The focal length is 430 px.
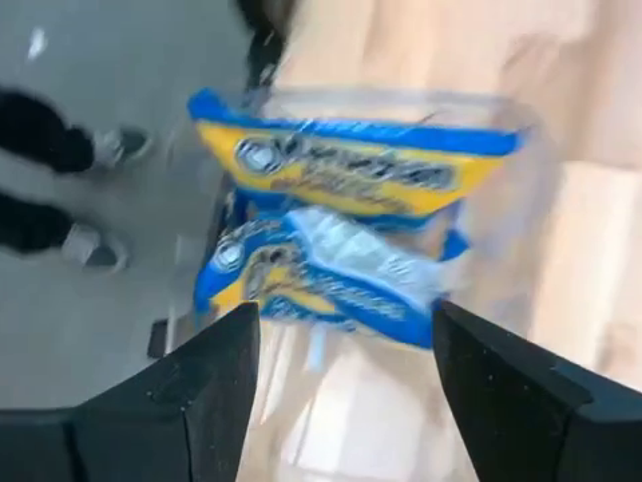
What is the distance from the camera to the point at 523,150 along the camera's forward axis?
27.8 cm

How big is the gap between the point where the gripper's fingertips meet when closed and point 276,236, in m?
0.12

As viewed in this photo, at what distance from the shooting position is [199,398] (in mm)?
61

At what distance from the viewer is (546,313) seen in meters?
0.27

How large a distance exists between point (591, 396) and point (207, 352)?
6.0cm

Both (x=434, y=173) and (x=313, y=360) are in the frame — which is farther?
(x=313, y=360)

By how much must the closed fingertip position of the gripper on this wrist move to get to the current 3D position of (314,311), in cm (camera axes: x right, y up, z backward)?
(-1.1, -1.8, -12.0)

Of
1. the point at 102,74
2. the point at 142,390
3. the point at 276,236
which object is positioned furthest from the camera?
the point at 102,74

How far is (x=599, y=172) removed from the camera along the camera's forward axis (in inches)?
10.68

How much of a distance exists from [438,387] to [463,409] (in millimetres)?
197

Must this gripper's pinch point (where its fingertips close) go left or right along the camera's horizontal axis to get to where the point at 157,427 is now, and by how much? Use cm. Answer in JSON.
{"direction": "left", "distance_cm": 2.6}

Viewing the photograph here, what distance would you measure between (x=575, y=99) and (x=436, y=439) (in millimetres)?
231

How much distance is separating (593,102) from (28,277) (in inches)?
49.60

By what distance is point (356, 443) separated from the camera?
0.907 ft

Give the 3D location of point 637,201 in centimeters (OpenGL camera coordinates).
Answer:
(19.3, 2.4, -26.7)

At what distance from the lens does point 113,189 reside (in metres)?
1.10

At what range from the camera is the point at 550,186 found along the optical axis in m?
0.27

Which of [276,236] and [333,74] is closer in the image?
[276,236]

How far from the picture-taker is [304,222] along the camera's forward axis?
217 mm

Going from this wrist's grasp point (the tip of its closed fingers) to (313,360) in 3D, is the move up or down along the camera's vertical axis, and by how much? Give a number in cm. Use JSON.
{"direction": "down", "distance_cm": 5.9}

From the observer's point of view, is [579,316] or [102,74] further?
[102,74]

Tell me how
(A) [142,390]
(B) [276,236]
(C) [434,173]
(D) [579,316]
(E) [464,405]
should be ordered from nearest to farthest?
(A) [142,390], (E) [464,405], (C) [434,173], (B) [276,236], (D) [579,316]

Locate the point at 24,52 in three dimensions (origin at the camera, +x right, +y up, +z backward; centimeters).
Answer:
(-85.6, 54.3, -121.6)

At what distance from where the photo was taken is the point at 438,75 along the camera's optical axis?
0.29 m

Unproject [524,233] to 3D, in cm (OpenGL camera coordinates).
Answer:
(12.8, 0.5, -27.4)

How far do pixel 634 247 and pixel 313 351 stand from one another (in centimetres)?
20.8
